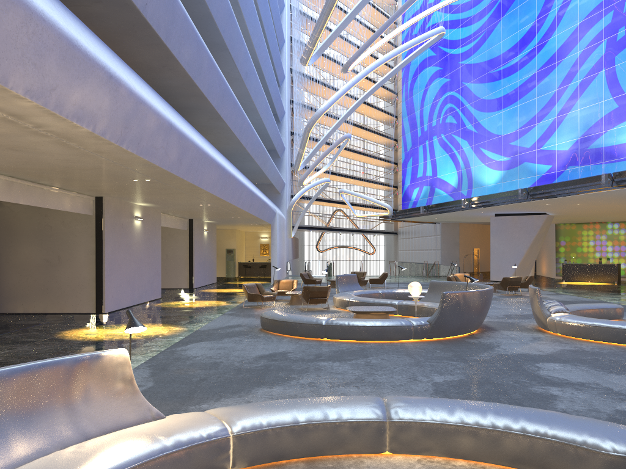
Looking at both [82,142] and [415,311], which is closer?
[82,142]

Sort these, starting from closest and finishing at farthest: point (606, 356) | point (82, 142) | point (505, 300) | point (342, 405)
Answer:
1. point (342, 405)
2. point (82, 142)
3. point (606, 356)
4. point (505, 300)

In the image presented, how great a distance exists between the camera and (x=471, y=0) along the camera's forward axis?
32.1 meters

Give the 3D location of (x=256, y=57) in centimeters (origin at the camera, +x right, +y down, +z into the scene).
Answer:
(-289, -1001, 2766)

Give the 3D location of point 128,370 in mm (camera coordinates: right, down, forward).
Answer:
(-1518, 968, 4463)

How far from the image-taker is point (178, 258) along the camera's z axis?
2669 cm

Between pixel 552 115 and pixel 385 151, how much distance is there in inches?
1296

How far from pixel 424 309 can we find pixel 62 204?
9809mm

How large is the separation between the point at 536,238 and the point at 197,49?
25133 millimetres

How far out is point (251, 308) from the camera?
17128mm

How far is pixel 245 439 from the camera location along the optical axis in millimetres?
4339

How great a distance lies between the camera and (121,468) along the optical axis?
11.8 feet

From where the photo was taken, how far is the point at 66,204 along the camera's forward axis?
561 inches

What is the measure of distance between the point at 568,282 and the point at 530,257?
2.49 meters

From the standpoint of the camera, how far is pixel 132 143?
886cm

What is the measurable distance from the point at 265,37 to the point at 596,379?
94.6 feet

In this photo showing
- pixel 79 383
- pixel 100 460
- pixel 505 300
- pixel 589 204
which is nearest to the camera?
pixel 100 460

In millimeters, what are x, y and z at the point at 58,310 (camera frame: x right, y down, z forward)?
(-7462, 1688, 15878)

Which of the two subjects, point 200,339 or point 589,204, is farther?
point 589,204

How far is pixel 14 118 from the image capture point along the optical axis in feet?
21.9

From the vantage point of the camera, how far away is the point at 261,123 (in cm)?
3114

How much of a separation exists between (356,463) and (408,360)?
4483mm

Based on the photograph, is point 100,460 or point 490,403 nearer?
point 100,460
